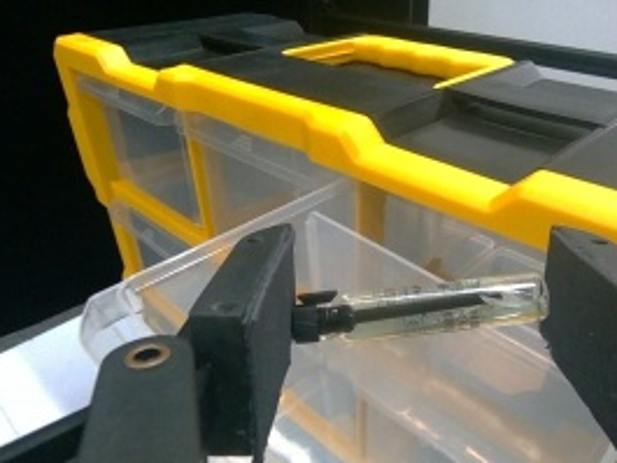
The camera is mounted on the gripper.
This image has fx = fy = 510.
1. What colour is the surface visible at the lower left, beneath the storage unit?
White or pale grey
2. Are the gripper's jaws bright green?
No, they're black
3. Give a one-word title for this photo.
Gripped
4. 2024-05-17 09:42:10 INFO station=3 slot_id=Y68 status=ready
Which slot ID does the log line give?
Y68
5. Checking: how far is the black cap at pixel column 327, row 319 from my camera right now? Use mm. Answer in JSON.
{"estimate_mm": 83}
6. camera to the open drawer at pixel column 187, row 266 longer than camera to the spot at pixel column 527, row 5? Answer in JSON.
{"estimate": false}
